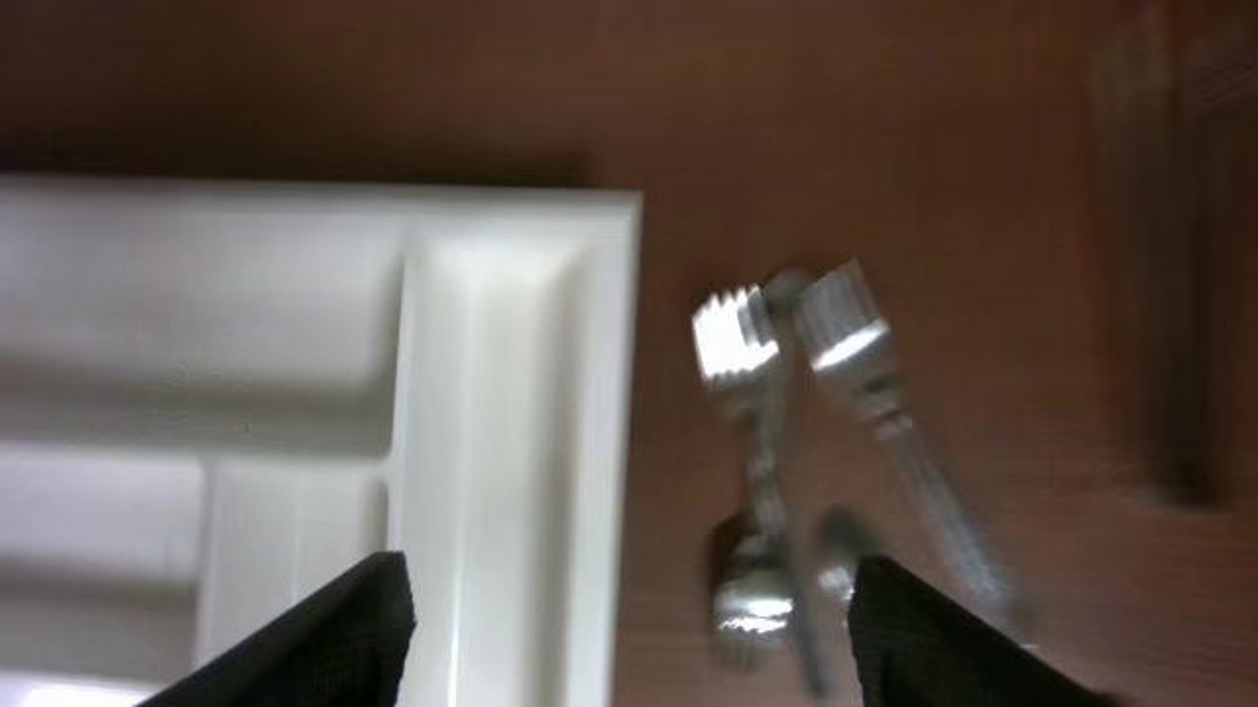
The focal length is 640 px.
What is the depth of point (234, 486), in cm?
28.3
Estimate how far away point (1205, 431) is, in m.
0.291
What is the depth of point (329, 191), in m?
0.329
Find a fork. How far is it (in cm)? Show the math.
Pixel: (846, 330)
Opposite edges: (817, 281), (977, 599)
Apparent size = √((977 - 817)² + (599 - 281)²) = 356 px
Physical size ≈ 16.6 cm
Distance from the camera = focal length · physical size / apparent size = 640 · 16.6 / 356 = 29.8 cm
